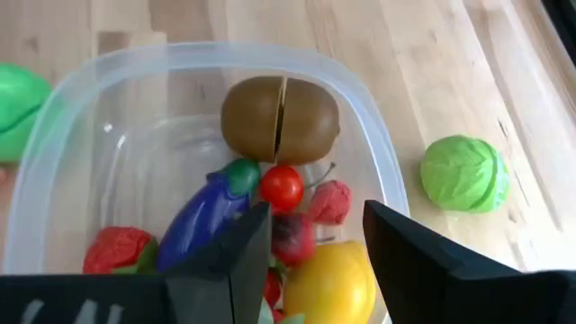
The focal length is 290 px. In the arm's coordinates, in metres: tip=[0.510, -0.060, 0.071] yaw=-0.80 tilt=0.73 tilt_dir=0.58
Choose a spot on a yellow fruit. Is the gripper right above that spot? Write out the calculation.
Yellow fruit: pixel (332, 283)
Going straight down, the gripper lands at: (303, 226)
Offset right in the image ≈ 0.011 m
Offset up in the image ≈ -0.025 m
Image right, in the arm's axes = (cos(yaw), sin(yaw)) = (cos(-0.80), sin(-0.80)) = (0.697, -0.717)
Image up, in the arm's axes = (-sin(yaw), cos(yaw)) = (0.717, 0.697)
Move = offset right · image right + offset up · image up = 0.011 · (0.697, -0.717) + (-0.025) · (0.717, 0.697) = (-0.010, -0.025) m
Target = tip + move = (0.510, -0.060) + (-0.010, -0.025) = (0.500, -0.085) m
Length of the move = √((-0.010)² + (-0.025)²) = 0.027 m
Lined up (within 0.02 m)? 0.027 ≥ 0.02, so no
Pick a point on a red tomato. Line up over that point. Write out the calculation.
Red tomato: pixel (281, 185)
Going straight down, the gripper lands at: (303, 226)
Offset right in the image ≈ -0.011 m
Offset up in the image ≈ 0.022 m
Image right, in the arm's axes = (cos(yaw), sin(yaw)) = (cos(-0.80), sin(-0.80)) = (0.697, -0.717)
Image up, in the arm's axes = (-sin(yaw), cos(yaw)) = (0.717, 0.697)
Move = offset right · image right + offset up · image up = -0.011 · (0.697, -0.717) + 0.022 · (0.717, 0.697) = (0.008, 0.023) m
Target = tip + move = (0.510, -0.060) + (0.008, 0.023) = (0.518, -0.037) m
Length of the move = √(0.008² + 0.023²) = 0.024 m
Lined up already (within 0.02 m)? 0.024 ≥ 0.02, so no
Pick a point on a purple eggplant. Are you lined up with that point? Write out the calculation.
Purple eggplant: pixel (206, 223)
Going straight down, the gripper lands at: (303, 226)
Offset right in the image ≈ -0.045 m
Offset up in the image ≈ 0.000 m
Image right, in the arm's axes = (cos(yaw), sin(yaw)) = (cos(-0.80), sin(-0.80)) = (0.697, -0.717)
Image up, in the arm's axes = (-sin(yaw), cos(yaw)) = (0.717, 0.697)
Move = offset right · image right + offset up · image up = -0.045 · (0.697, -0.717) + 0.000 · (0.717, 0.697) = (-0.031, 0.032) m
Target = tip + move = (0.510, -0.060) + (-0.031, 0.032) = (0.479, -0.028) m
Length of the move = √((-0.031)² + 0.032²) = 0.045 m
Lined up (within 0.02 m)? 0.045 ≥ 0.02, so no
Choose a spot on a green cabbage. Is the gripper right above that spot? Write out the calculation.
Green cabbage: pixel (464, 173)
Going straight down, the gripper lands at: (303, 226)
Offset right in the image ≈ 0.098 m
Offset up in the image ≈ 0.035 m
Image right, in the arm's axes = (cos(yaw), sin(yaw)) = (cos(-0.80), sin(-0.80)) = (0.697, -0.717)
Image up, in the arm's axes = (-sin(yaw), cos(yaw)) = (0.717, 0.697)
Move = offset right · image right + offset up · image up = 0.098 · (0.697, -0.717) + 0.035 · (0.717, 0.697) = (0.093, -0.046) m
Target = tip + move = (0.510, -0.060) + (0.093, -0.046) = (0.603, -0.106) m
Length of the move = √(0.093² + (-0.046)²) = 0.104 m
Lined up (within 0.02 m)? 0.104 ≥ 0.02, so no
